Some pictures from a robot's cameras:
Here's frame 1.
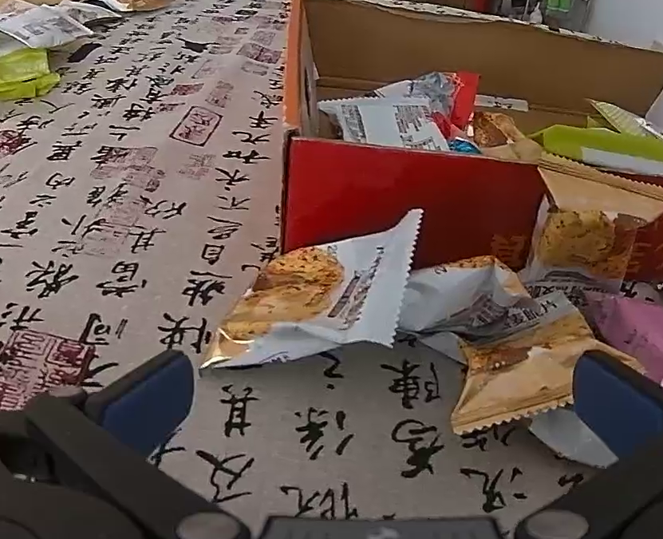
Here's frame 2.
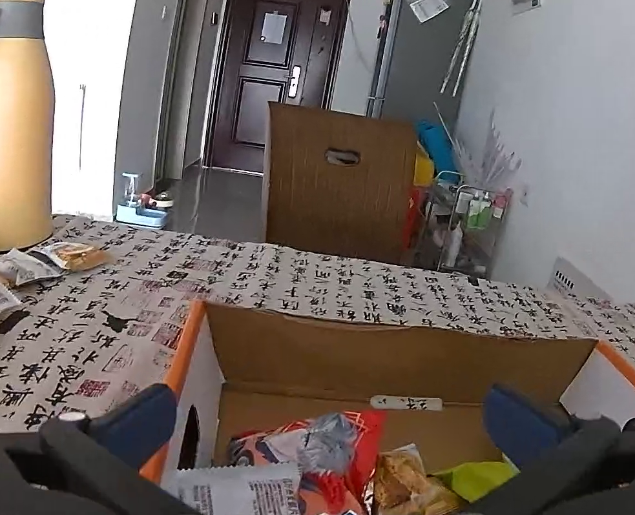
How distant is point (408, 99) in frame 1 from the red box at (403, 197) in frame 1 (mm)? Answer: About 115 mm apart.
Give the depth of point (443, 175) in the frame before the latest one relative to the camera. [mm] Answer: Point (443, 175) in the frame before the latest one sits about 223 mm away.
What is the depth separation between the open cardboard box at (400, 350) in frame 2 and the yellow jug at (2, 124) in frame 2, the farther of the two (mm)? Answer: It's 96 mm farther away.
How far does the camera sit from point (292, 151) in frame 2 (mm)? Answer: Its depth is about 1122 mm.
